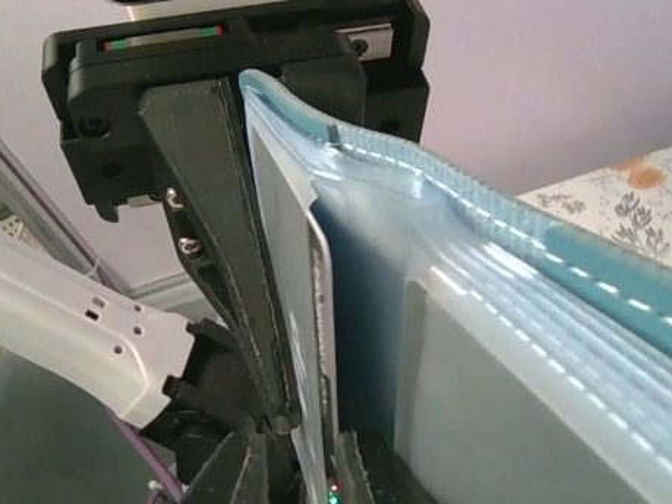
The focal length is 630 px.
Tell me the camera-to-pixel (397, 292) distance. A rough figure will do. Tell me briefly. Approximately 0.08 metres.
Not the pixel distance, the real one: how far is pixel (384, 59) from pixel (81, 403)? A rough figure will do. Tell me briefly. Somewhere around 0.62 metres.
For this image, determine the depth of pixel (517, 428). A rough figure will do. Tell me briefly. Its depth is about 0.06 metres.
